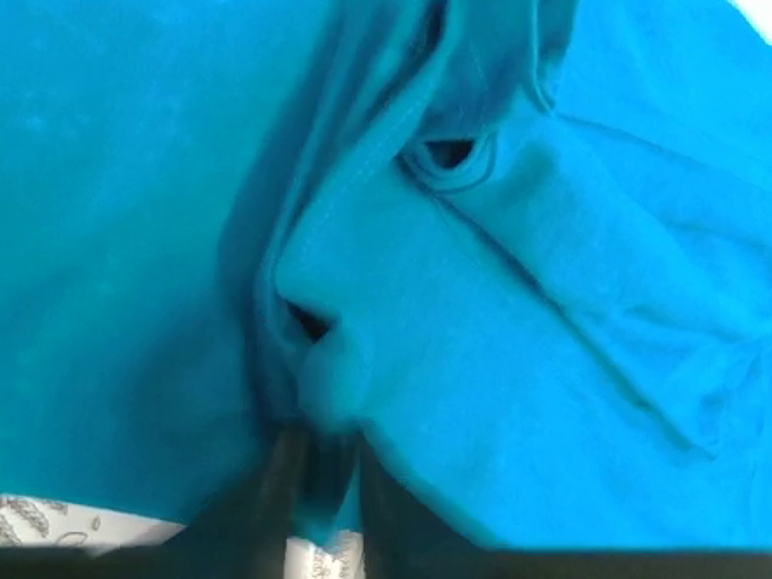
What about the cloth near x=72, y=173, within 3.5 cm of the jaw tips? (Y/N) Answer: N
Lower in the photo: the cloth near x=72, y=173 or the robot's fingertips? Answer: the robot's fingertips
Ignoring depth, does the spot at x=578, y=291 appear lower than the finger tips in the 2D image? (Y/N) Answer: N
